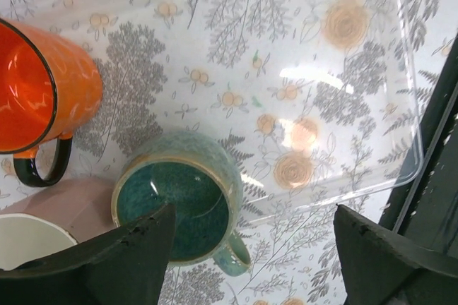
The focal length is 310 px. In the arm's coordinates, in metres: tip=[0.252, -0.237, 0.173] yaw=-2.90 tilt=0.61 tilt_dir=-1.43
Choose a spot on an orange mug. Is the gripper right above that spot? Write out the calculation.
Orange mug: at (6, 85)
Spot straight below the gripper: (244, 148)
Error right in the picture ≈ -0.204 m
Error up in the picture ≈ 0.062 m
Picture right, in the arm's axes = (cos(yaw), sin(yaw)) = (cos(-2.90), sin(-2.90)) = (-0.971, -0.239)
Picture up, in the arm's axes = (-sin(yaw), cos(yaw)) = (0.239, -0.971)
Move = error right × picture right + error up × picture up = -0.204 × (-0.971, -0.239) + 0.062 × (0.239, -0.971) = (0.213, -0.011) m
Goal = tip + move = (0.252, -0.237) + (0.213, -0.011) = (0.465, -0.248) m
Length of the move = √(0.213² + (-0.011)²) = 0.213 m
Lined up (within 0.02 m)? 0.213 ≥ 0.02, so no
